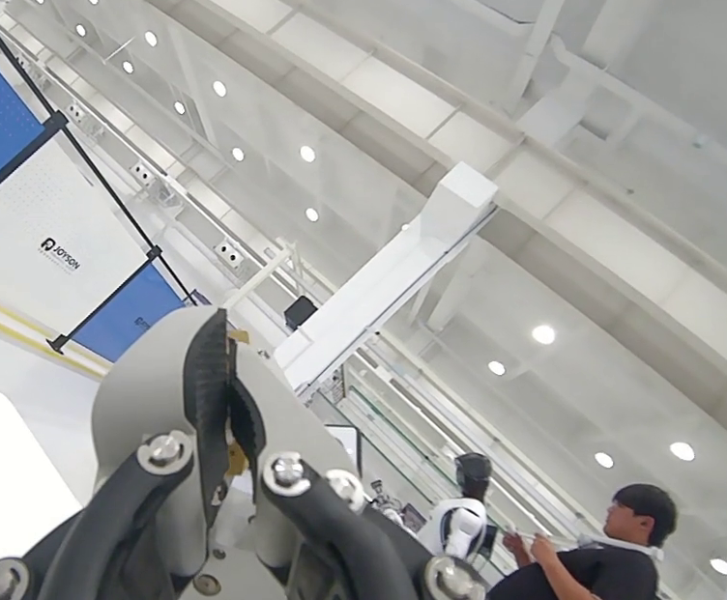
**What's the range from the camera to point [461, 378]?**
24.8 feet

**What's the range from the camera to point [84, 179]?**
8.3 feet

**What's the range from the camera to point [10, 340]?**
8.0 feet

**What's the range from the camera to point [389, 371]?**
25.4 feet

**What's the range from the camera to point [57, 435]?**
6.9 feet

